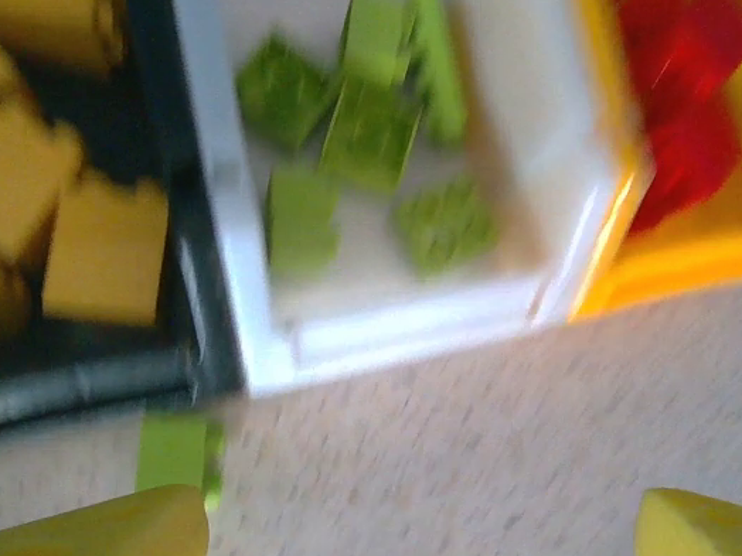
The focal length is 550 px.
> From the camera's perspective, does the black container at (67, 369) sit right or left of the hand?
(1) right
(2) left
2
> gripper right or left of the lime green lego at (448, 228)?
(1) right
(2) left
2
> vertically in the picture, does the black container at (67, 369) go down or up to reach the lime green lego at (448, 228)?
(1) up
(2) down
1
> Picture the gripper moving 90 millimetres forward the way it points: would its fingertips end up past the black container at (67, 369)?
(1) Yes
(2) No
1
